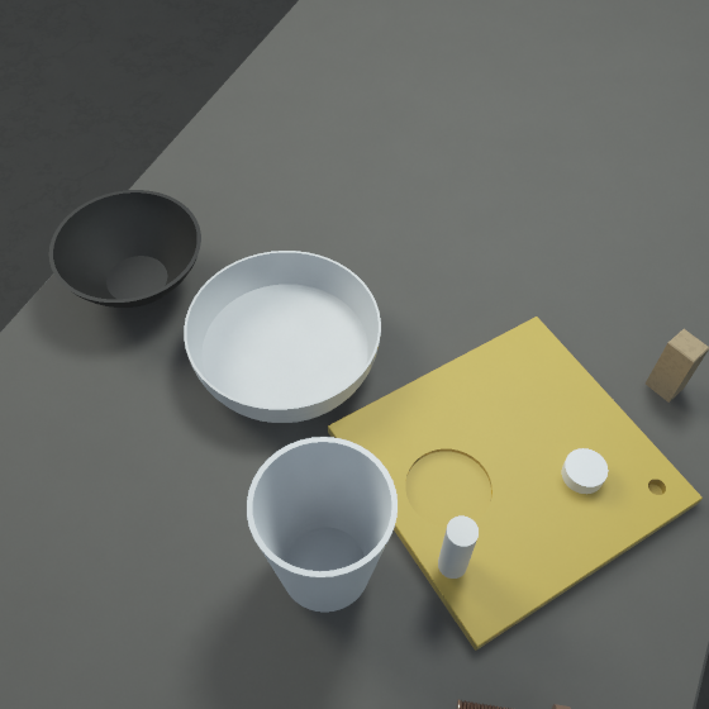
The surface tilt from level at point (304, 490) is 83 deg.
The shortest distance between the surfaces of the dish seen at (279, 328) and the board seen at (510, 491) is 0.9 cm.
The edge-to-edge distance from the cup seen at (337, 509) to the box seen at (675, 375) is 22.1 cm.
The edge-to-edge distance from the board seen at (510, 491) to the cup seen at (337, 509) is 2.0 cm.
